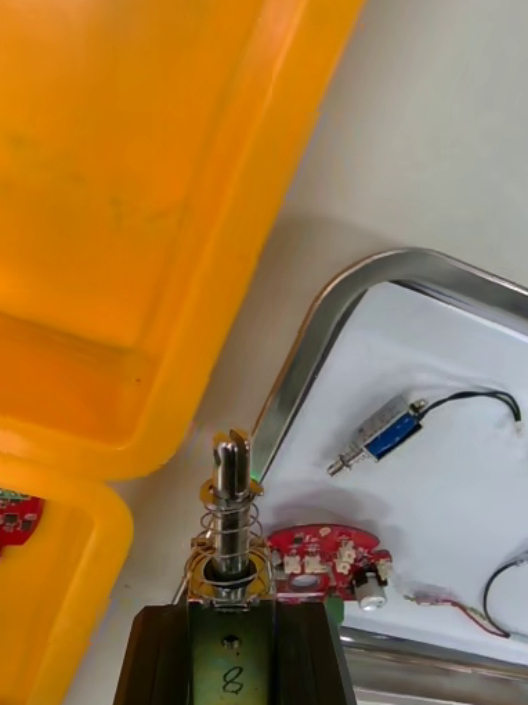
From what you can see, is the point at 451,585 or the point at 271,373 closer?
the point at 271,373

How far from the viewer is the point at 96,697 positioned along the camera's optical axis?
13.72 inches

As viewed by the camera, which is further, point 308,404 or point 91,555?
point 308,404

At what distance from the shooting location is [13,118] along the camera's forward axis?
19.5cm

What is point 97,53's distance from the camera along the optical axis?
0.19 m

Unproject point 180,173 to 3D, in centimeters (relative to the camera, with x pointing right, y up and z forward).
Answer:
(-3.3, 7.0, 21.1)

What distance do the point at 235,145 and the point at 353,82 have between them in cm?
7.5

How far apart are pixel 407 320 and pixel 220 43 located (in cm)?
13.7

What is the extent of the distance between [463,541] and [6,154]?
0.31m

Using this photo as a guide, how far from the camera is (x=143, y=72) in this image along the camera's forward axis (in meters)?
0.19

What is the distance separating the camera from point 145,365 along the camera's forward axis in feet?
0.69

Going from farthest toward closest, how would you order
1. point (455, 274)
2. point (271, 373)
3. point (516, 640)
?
point (516, 640) → point (271, 373) → point (455, 274)

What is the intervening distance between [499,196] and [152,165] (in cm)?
14.5

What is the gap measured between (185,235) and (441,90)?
0.11 metres

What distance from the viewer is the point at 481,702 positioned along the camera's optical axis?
35.0 cm

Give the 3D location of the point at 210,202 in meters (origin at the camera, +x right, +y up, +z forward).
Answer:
(-0.017, 0.048, 0.175)

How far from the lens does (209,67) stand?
0.20m

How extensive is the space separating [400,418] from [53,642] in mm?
183

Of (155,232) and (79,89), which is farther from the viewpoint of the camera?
(155,232)

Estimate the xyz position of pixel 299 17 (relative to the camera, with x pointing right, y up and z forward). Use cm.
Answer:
(0.9, 8.4, 13.7)

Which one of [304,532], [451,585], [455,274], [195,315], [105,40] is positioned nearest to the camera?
[195,315]

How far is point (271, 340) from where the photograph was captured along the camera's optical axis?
25.0 centimetres

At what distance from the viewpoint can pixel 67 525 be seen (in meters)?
0.27
